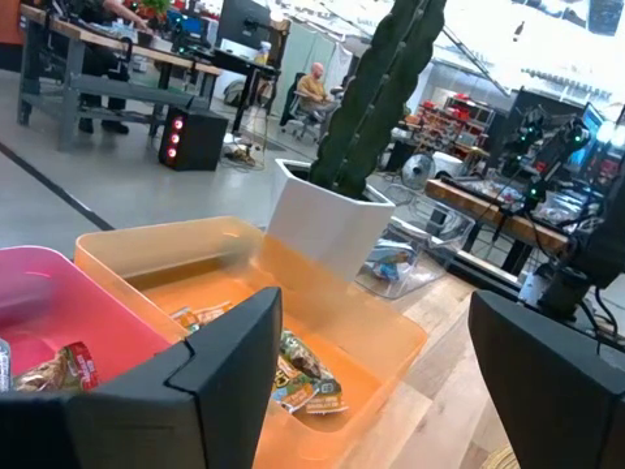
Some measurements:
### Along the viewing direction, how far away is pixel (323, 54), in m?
4.61 metres

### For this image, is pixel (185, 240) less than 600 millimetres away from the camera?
yes

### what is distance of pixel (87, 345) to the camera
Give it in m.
0.31 metres

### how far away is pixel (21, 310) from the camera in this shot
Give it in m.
0.32 metres

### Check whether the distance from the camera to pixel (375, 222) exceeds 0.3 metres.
yes

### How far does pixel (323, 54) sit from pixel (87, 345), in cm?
477 centimetres

